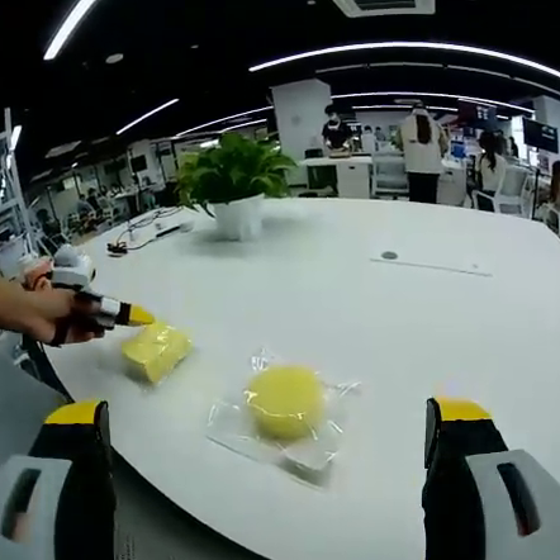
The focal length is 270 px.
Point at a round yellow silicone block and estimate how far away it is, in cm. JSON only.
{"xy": [286, 406], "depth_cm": 24.6}
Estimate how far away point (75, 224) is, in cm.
452.2
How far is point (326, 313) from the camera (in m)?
0.432
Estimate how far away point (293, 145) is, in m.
5.073
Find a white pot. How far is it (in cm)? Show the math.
Location: (238, 218)
Edge pixels: (217, 225), (261, 216)
Size in pixels = √((261 − 217)² + (225 − 216)²) = 45 px
Real size ≈ 14.0 cm
Distance from the camera = focal length × real size ÷ size in pixels = 270 × 14.0 ÷ 45 = 84.0 cm
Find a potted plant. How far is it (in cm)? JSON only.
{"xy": [228, 178], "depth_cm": 69.9}
